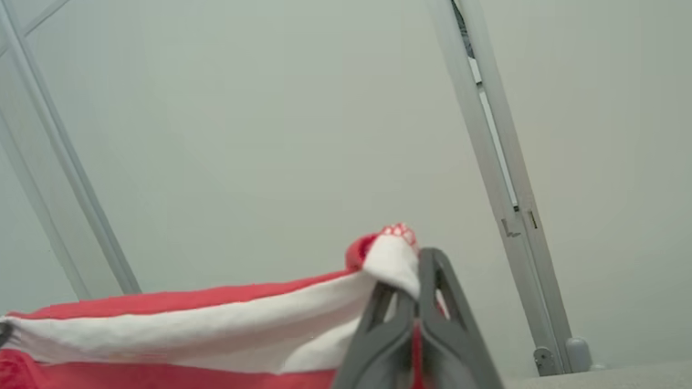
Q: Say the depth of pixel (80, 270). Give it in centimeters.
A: 115.5 cm.
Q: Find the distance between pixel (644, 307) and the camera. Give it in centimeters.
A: 71.0 cm.
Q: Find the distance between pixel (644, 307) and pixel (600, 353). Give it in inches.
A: 4.8 in.
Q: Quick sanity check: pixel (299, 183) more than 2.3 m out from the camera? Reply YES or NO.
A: NO.
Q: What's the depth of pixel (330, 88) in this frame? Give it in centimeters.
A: 86.1 cm.
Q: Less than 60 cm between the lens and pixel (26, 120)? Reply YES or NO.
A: NO.
